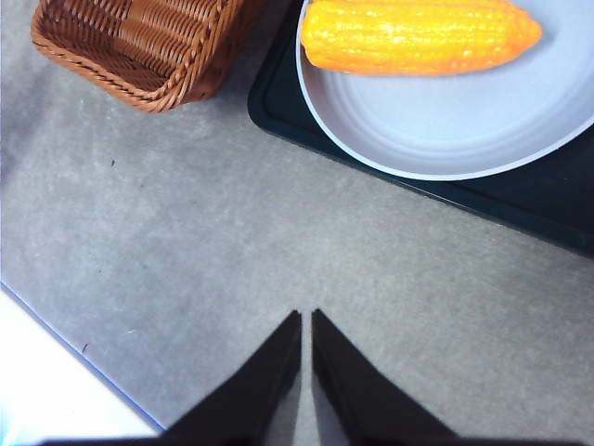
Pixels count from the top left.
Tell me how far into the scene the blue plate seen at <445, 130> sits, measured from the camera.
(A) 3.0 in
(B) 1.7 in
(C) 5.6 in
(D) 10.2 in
(D)

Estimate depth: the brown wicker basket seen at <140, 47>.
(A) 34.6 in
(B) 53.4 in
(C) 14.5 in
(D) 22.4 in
(C)

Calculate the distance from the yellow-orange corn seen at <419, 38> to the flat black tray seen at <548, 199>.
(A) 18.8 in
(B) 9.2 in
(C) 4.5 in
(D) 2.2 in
(C)

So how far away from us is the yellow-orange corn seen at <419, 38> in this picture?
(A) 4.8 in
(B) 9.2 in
(B)

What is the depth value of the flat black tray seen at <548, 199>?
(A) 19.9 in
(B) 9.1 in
(B)

